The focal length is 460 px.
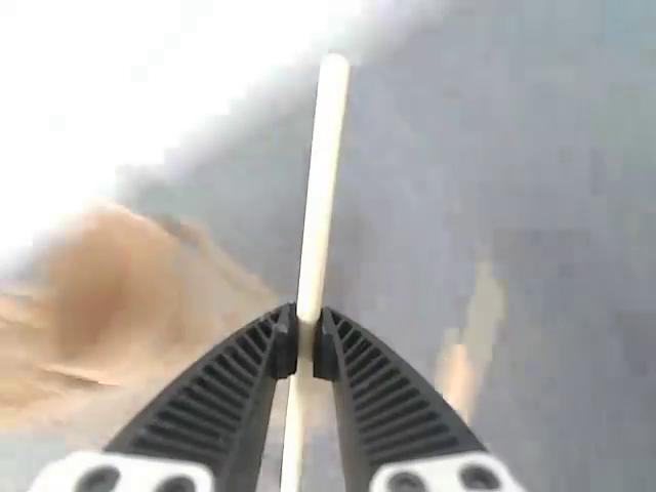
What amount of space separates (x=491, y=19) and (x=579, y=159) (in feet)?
0.510

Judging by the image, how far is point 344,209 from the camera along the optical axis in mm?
384

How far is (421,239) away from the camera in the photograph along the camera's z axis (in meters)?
0.344

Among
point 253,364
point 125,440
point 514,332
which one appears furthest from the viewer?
point 514,332

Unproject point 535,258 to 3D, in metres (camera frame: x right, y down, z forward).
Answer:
(0.138, 0.011, 0.305)

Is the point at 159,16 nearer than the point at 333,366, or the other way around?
the point at 333,366

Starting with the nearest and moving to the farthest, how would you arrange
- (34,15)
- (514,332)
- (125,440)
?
(125,440) → (514,332) → (34,15)

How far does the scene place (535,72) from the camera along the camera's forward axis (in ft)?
1.173

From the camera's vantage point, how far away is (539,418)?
27.0 cm

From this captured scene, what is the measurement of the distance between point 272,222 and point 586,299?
242 millimetres

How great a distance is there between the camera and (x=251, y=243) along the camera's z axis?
40.3 cm

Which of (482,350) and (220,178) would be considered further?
(220,178)

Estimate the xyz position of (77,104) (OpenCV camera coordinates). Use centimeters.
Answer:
(-21.4, -11.9, 40.5)

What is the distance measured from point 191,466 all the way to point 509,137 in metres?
0.334

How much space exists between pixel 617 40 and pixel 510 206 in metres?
0.149

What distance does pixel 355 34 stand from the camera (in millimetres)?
442

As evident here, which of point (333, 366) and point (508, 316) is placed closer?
point (333, 366)

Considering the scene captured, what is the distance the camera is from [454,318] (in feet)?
1.025

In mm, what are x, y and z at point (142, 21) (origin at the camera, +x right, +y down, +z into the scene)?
(-153, -186, 395)

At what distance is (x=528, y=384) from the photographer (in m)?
0.279

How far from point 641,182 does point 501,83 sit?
128 millimetres

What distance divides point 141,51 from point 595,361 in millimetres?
413

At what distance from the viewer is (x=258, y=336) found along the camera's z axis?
0.115m
